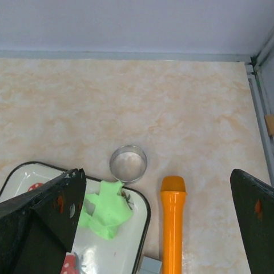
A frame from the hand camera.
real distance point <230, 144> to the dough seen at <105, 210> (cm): 28.7
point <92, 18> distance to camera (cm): 50.5
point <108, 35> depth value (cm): 54.7
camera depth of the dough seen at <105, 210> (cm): 43.9
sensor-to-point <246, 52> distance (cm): 59.8
